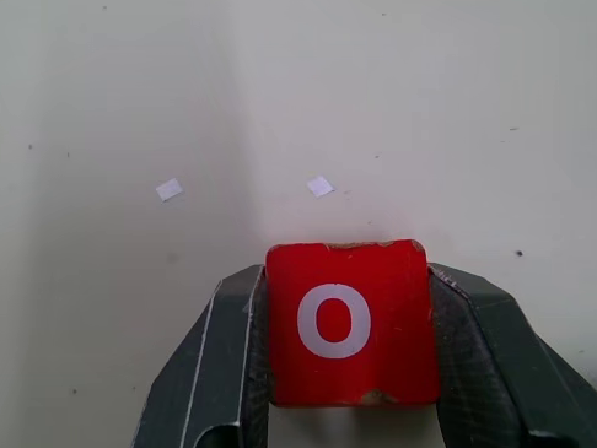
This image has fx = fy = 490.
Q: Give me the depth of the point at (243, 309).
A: About 3.0 inches
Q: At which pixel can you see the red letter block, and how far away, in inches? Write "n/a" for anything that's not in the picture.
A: (349, 319), 3.6 inches
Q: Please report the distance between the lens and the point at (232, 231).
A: About 4.5 inches
